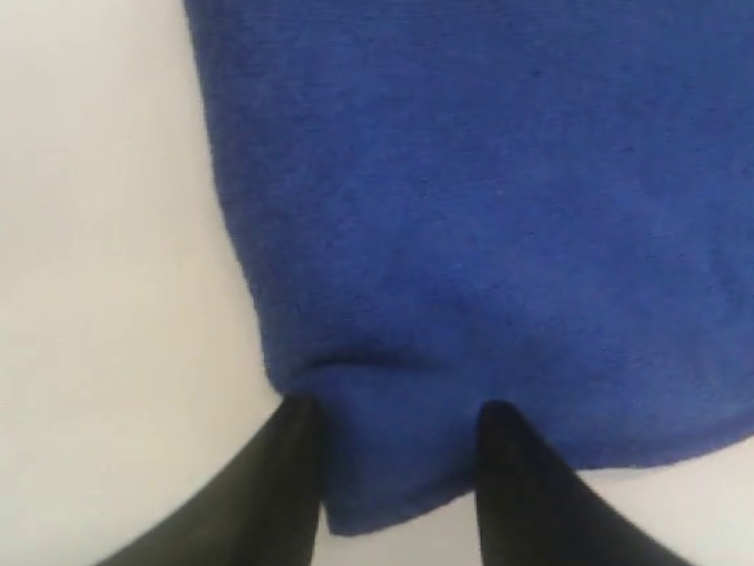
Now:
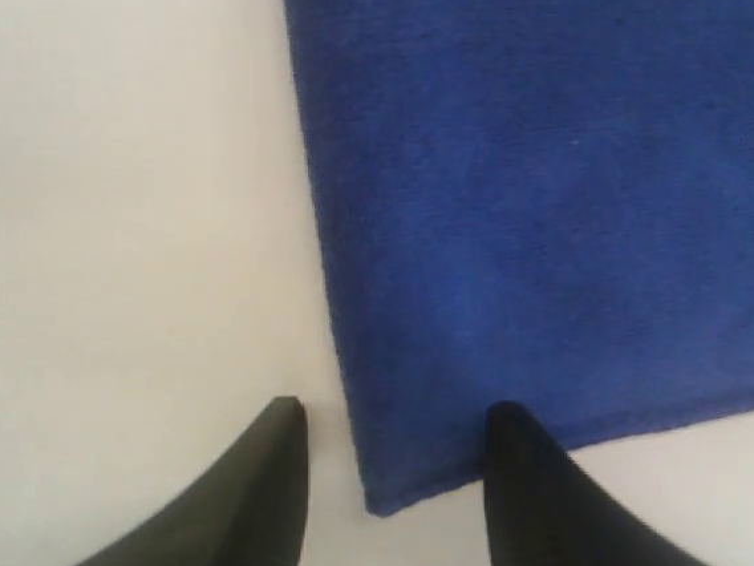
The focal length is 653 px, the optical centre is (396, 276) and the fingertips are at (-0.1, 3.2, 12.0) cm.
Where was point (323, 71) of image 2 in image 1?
[237, 134]
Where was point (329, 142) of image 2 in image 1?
[246, 207]
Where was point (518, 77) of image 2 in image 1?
[440, 131]
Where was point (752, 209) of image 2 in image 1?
[679, 245]
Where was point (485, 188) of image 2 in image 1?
[415, 239]
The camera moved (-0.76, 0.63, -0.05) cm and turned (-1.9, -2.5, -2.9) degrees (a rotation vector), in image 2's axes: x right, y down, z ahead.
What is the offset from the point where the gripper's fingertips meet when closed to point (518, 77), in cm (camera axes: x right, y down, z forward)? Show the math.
Same point in image 1: (440, 131)
Lens distortion: small
Corrected for the turn = (440, 131) rotated by (1.9, 2.5, 2.9) degrees = (477, 111)
Disparity in x = 477 − 518 = -41 px
Pixels from centre = 477 − 396 = 81 px
Depth = (focal length × move right − pixels from centre × move ahead) ÷ disparity = (653 × (-0.76) − 81 × (-0.05)) ÷ (-41) = (-496.28 − (-4.05)) ÷ (-41) = -492.23 ÷ (-41) = 12.0 cm
Right of the camera = (x − centre x) × depth ÷ focal length = (518 − 396) × 12.0 ÷ 653 = 2.2 cm
Down from the camera = (y − centre y) × depth ÷ focal length = (77 − 276) × 12.0 ÷ 653 = -3.7 cm
Offset = (right, down, depth) − fingertips = (2.2, -3.7, 12.0) − (-0.1, 3.2, 12.0) = (2.3, -6.9, 0.0) cm
Would the fingertips close on that exact spot? no
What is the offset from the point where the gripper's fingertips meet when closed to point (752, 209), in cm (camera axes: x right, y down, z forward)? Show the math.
Same point in image 1: (679, 245)
Lens distortion: small
Corrected for the turn = (679, 245) rotated by (1.9, 2.5, 2.9) degrees = (716, 238)
Disparity in x = 716 − 752 = -36 px
Pixels from centre = 716 − 396 = 320 px
Depth = (focal length × move right − pixels from centre × move ahead) ÷ disparity = (653 × (-0.76) − 320 × (-0.05)) ÷ (-36) = (-496.28 − (-16)) ÷ (-36) = -480.28 ÷ (-36) = 13.3 cm
Right of the camera = (x − centre x) × depth ÷ focal length = (752 − 396) × 13.3 ÷ 653 = 7.3 cm
Down from the camera = (y − centre y) × depth ÷ focal length = (209 − 276) × 13.3 ÷ 653 = -1.4 cm
Offset = (right, down, depth) − fingertips = (7.3, -1.4, 13.3) − (-0.1, 3.2, 12.0) = (7.4, -4.6, 1.3) cm
Would the fingertips close on that exact spot? no
